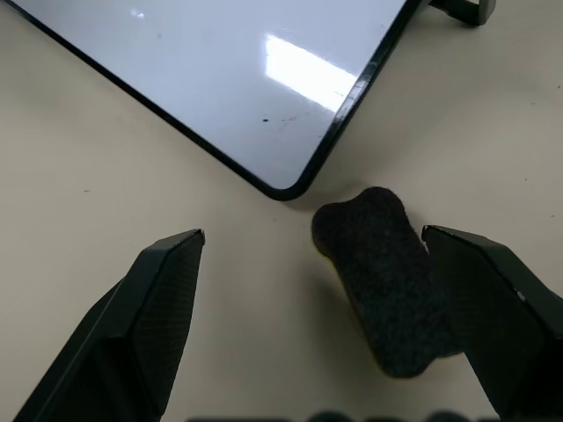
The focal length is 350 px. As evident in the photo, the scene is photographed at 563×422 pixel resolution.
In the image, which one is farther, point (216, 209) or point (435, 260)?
point (216, 209)

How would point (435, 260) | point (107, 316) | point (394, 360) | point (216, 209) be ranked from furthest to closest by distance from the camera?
point (216, 209) → point (394, 360) → point (435, 260) → point (107, 316)

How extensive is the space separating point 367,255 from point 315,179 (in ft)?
0.15

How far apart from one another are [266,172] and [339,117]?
4.0 centimetres

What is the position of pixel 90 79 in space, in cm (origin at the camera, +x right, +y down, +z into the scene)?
(-11.0, -7.7, 20.2)

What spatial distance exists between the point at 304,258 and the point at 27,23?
0.765ft

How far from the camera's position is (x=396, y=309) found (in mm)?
131

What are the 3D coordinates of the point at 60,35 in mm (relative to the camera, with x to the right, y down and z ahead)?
(-131, -106, 207)

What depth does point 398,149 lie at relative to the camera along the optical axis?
161mm

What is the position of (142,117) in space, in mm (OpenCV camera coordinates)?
(-74, -51, 188)

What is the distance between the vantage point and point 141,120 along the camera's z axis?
18.7cm

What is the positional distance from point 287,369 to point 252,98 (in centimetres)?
11.6

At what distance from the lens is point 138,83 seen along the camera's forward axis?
0.609ft

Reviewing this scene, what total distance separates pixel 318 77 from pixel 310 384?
0.12m

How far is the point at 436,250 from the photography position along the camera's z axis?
3.77 inches

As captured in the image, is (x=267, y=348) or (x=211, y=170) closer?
(x=267, y=348)

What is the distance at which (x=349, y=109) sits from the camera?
0.463ft

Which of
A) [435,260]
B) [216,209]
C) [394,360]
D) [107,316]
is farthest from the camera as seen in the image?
[216,209]

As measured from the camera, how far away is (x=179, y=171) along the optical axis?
0.563 feet

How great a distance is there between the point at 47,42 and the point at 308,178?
19.3 cm

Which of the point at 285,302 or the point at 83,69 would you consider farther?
the point at 83,69

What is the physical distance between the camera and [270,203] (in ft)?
0.53

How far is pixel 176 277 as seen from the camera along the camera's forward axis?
0.260 feet
